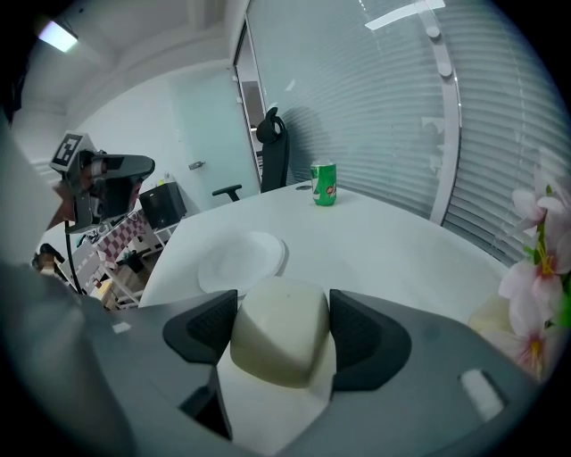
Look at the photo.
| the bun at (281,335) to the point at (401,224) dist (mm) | 315 |
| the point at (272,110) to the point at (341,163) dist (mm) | 459 |
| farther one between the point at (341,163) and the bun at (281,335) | point at (341,163) |
